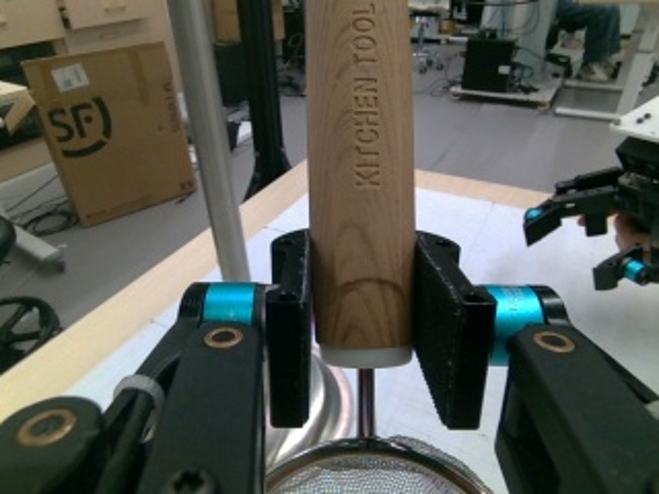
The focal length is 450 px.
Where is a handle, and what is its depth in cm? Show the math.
Location: (361, 132)
Edge pixels: (310, 185), (413, 182)
Apparent span = sqrt((413 - 310)**2 + (185 - 182)**2) = 103 px
True span ~ 2.1 cm
Distance = focal length * true span / apparent span = 450 * 2.1 / 103 = 9.2 cm
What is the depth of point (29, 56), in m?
2.164
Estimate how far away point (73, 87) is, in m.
1.608
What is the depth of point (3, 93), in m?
1.259
